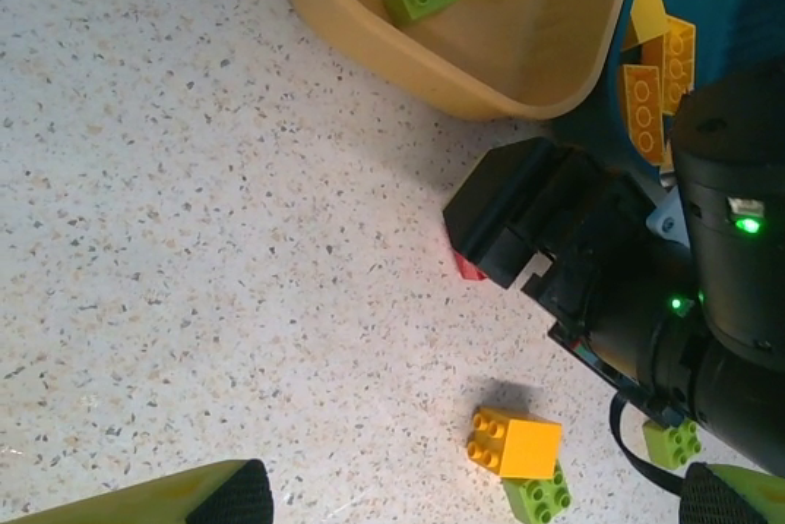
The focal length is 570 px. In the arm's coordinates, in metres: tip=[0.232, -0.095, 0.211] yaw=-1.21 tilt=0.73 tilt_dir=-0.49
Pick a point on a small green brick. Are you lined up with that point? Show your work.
Small green brick: at (537, 501)
Where the gripper would land, going straight down: (237, 349)
Offset right in the image ≈ 0.159 m
Offset up in the image ≈ -0.098 m
Image right, in the arm's axes = (cos(yaw), sin(yaw)) = (cos(-1.21), sin(-1.21)) = (0.353, -0.936)
Image up, in the arm's axes = (-sin(yaw), cos(yaw)) = (0.936, 0.353)
Move = offset right · image right + offset up · image up = 0.159 · (0.353, -0.936) + (-0.098) · (0.936, 0.353) = (-0.036, -0.183) m
Goal = tip + move = (0.232, -0.095) + (-0.036, -0.183) = (0.196, -0.278) m
Distance to move = √((-0.036)² + (-0.183)²) = 0.187 m
Lined up (within 0.02 m)? 0.187 ≥ 0.02, so no
